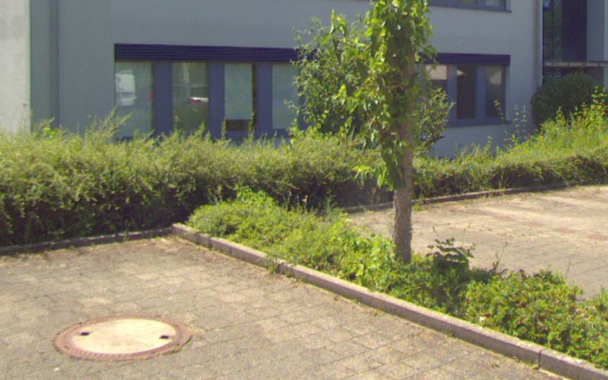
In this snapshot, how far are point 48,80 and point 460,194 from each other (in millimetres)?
8401

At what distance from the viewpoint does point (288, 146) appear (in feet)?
28.5

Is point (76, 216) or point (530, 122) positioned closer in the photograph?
point (76, 216)

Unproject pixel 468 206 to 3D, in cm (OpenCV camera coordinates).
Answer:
(199, 19, 913)

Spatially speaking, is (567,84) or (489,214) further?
(567,84)

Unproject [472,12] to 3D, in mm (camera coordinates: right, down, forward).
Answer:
(4783, -4811, 20901)

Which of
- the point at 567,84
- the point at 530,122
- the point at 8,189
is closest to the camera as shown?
the point at 8,189

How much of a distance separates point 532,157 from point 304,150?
4.12m

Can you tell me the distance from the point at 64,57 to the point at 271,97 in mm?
4776

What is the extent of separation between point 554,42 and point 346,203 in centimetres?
1792

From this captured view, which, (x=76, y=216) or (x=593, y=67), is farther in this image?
(x=593, y=67)

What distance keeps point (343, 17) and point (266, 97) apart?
1241 centimetres

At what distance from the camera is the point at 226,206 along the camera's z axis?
707 cm

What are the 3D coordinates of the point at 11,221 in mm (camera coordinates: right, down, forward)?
(-2480, 238, 6769)

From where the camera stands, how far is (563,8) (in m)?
25.2

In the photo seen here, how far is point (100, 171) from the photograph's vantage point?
7.17 meters

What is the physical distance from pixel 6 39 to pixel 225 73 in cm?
442

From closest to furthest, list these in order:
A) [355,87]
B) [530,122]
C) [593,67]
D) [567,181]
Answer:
[355,87] < [567,181] < [530,122] < [593,67]

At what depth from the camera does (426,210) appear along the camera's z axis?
8748 millimetres

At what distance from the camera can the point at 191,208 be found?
25.0 ft

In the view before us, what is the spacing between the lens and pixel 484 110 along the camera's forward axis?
71.7ft

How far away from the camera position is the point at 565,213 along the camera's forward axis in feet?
29.3

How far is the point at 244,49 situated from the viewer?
16707 millimetres
